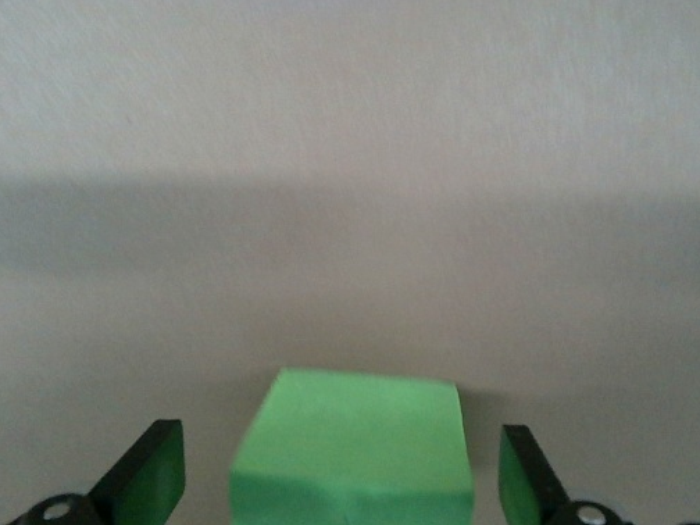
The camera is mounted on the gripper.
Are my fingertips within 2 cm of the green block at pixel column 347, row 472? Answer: nope
